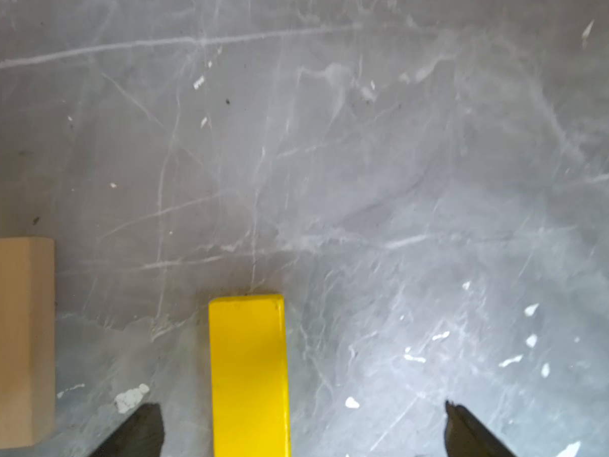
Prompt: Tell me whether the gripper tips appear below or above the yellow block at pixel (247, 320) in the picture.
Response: In the picture, the gripper tips are below the yellow block at pixel (247, 320).

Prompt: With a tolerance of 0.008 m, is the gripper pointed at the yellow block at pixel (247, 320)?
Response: no

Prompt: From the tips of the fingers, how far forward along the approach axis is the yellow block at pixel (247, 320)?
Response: 4.2 cm ahead.

